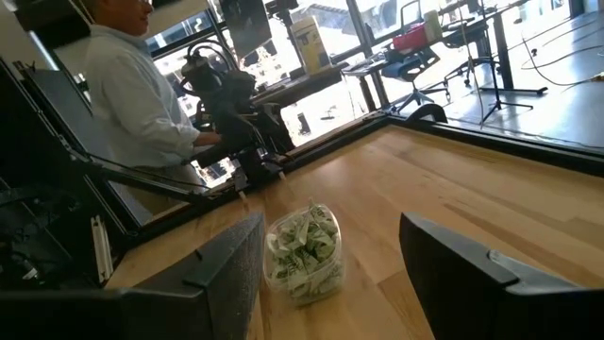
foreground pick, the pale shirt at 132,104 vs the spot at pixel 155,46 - the pale shirt at 132,104
